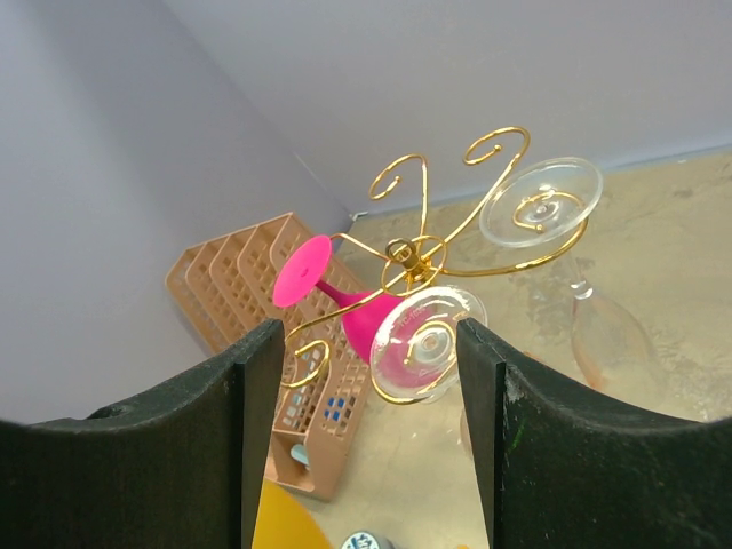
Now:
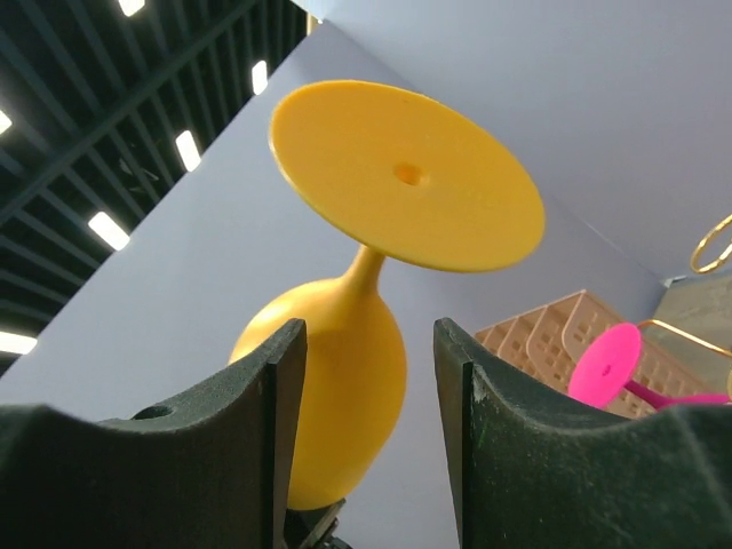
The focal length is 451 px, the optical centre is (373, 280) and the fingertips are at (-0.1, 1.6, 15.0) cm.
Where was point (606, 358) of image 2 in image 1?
[305, 263]
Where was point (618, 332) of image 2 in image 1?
[315, 242]
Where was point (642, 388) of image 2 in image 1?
[328, 287]
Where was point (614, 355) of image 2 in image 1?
[311, 260]
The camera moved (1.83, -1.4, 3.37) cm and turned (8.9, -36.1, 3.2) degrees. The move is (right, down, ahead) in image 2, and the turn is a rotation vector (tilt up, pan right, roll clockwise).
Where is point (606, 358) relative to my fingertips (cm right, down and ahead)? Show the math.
Same point in image 1: (305, 263)
Lens distortion: small
With the camera's turn undone = (305, 263) rotated by (-8.9, 36.1, -3.2) degrees = (610, 333)
Parallax in y = 333 - 358 = -25 px
Pixels from centre = 333 - 280 = 53 px
Depth = (focal length * move down - pixels from centre * move ahead) / parallax = (451 * (-1.4) - 53 * 3.37) / (-25) = (-631.4 - 178.61) / (-25) = -810.01 / (-25) = 32.4 cm
Right of the camera ~ 16.9 cm
Down from the camera ~ 5.7 cm
From the fingertips = (right, down, depth) - fingertips = (16.9, 5.7, 32.4) - (-0.1, 1.6, 15.0) = (17.0, 4.1, 17.4) cm
Between the fingers? no
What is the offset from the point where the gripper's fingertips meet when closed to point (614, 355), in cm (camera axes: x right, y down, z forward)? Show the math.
Same point in image 1: (311, 260)
Lens distortion: small
With the camera's turn undone = (311, 260) rotated by (-8.9, 36.1, -3.2) degrees = (618, 330)
Parallax in y = 330 - 355 = -25 px
Pixels from centre = 330 - 280 = 50 px
Depth = (focal length * move down - pixels from centre * move ahead) / parallax = (451 * (-1.4) - 50 * 3.37) / (-25) = (-631.4 - 168.5) / (-25) = -799.9 / (-25) = 32.0 cm
Right of the camera ~ 17.3 cm
Down from the camera ~ 5.3 cm
From the fingertips = (right, down, depth) - fingertips = (17.3, 5.3, 32.0) - (-0.1, 1.6, 15.0) = (17.4, 3.7, 17.0) cm
Between the fingers? no
